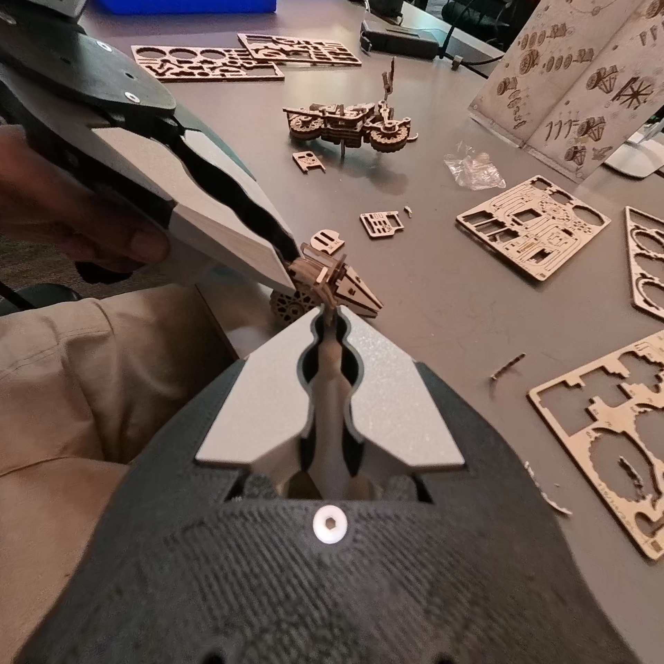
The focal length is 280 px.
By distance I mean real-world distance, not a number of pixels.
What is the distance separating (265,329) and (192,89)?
328 mm

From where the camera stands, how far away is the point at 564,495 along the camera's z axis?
14.8 cm

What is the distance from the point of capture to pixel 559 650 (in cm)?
3.8

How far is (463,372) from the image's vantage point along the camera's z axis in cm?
17.8

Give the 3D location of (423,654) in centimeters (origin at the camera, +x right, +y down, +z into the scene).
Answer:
(1.2, 4.3, 3.7)

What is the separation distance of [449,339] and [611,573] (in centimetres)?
13.5

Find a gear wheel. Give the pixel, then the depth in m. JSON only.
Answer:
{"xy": [287, 309], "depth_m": 0.163}

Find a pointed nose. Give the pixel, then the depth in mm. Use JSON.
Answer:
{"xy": [359, 291], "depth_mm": 166}

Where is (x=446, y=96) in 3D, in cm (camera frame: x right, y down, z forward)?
(16.9, -34.7, 41.1)

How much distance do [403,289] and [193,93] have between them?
33.0 centimetres

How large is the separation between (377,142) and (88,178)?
0.232 m

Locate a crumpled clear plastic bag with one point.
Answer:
(472, 171)

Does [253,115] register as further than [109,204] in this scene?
Yes

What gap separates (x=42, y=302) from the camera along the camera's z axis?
88.3 centimetres

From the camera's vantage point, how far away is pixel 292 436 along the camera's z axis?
69 millimetres

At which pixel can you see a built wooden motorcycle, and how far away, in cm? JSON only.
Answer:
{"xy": [348, 123], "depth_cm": 26.2}

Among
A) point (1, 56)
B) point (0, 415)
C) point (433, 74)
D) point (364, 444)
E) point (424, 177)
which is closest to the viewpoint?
point (364, 444)

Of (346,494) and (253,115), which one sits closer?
(346,494)

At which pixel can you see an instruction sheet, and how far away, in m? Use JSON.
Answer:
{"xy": [582, 82], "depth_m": 0.310}

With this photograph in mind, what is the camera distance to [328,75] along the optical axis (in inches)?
15.25

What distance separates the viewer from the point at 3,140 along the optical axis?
12.2cm

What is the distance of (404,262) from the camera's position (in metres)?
0.222
